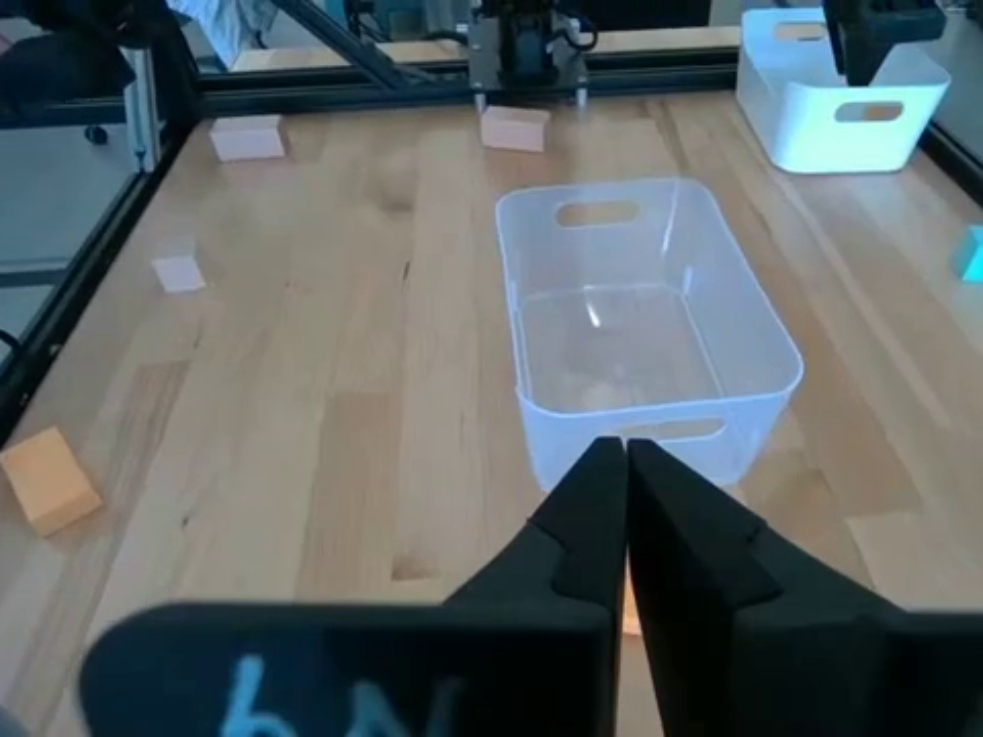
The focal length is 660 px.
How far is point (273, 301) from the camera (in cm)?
47.7
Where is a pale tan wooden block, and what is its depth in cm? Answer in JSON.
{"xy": [513, 125], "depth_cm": 62.5}
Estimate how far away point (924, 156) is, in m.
0.622
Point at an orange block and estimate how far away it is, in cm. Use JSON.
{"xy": [58, 498], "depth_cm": 34.2}
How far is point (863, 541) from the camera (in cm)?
34.2
